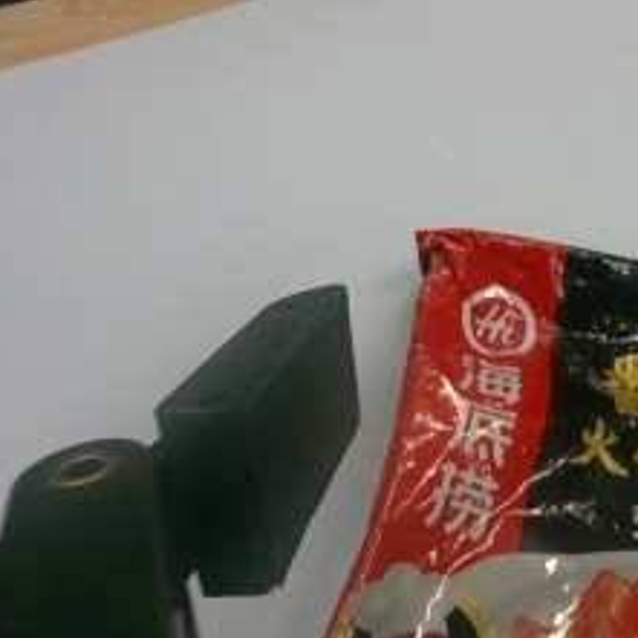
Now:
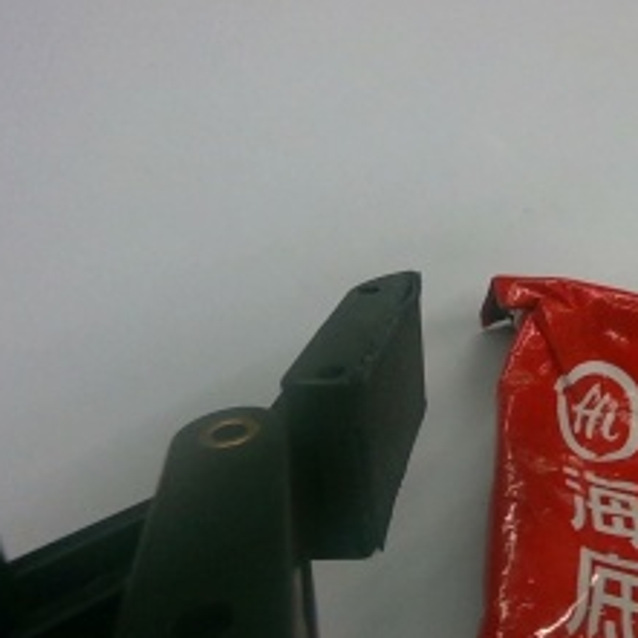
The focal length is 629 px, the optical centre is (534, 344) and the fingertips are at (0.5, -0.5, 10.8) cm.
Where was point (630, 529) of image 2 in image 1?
[506, 393]
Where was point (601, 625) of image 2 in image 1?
[476, 447]
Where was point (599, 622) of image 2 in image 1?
[473, 445]
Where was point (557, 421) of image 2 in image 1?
[462, 328]
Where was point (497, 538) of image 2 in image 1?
[406, 393]
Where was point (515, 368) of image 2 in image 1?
[429, 290]
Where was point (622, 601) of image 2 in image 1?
[493, 434]
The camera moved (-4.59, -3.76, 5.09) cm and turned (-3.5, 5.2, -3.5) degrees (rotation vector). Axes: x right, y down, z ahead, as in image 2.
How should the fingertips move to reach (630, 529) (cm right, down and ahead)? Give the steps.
Same point in image 1: (506, 393)
Lens distortion: small
Without the rotation = (506, 393) rotated by (3.5, -5.2, 3.5) degrees = (447, 351)
Shift in x = 447 - 630 = -183 px
Pixels from centre = 447 - 534 = -87 px
Depth = (focal length * move right - pixels from centre * move ahead) / shift = (629 * (-4.59) - (-87) * 5.09) / (-183) = (-2887.11 - (-442.83)) / (-183) = -2444.28 / (-183) = 13.4 cm
Right of the camera = (x - centre x) * depth / focal length = (630 - 534) * 13.4 / 629 = 2.0 cm
Down from the camera = (y - centre y) * depth / focal length = (529 - 344) * 13.4 / 629 = 3.9 cm
From the fingertips = (right, down, depth) - fingertips = (2.0, 3.9, 13.4) - (0.5, -0.5, 10.8) = (1.5, 4.4, 2.6) cm
Is that point where the fingertips would close? no
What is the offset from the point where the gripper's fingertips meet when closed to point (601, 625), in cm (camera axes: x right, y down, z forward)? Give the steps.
Same point in image 1: (476, 447)
Lens distortion: small
Without the rotation = (476, 447) rotated by (3.5, -5.2, 3.5) degrees = (413, 403)
Shift in y = 403 - 625 = -222 px
Pixels from centre = 403 - 344 = 59 px
Depth = (focal length * move down - pixels from centre * move ahead) / shift = (629 * (-3.76) - 59 * 5.09) / (-222) = (-2365.04 - 300.31) / (-222) = -2665.35 / (-222) = 12.0 cm
Right of the camera = (x - centre x) * depth / focal length = (601 - 534) * 12.0 / 629 = 1.3 cm
Down from the camera = (y - centre y) * depth / focal length = (625 - 344) * 12.0 / 629 = 5.4 cm
From the fingertips = (right, down, depth) - fingertips = (1.3, 5.4, 12.0) - (0.5, -0.5, 10.8) = (0.8, 5.9, 1.2) cm
Is that point where the fingertips would close? no
